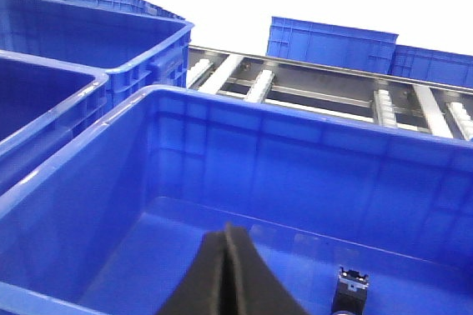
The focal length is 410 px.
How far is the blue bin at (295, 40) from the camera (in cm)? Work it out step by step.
True size ≈ 31.8 cm
Opposite edges: (270, 36), (392, 54)
Apparent size = sqrt((392 - 270)^2 + (54 - 36)^2) = 123 px
Distance = focal length * true size / apparent size = 410 * 31.8 / 123 = 106.0 cm
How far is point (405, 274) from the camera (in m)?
0.446
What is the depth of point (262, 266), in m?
0.092
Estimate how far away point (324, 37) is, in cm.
108.3
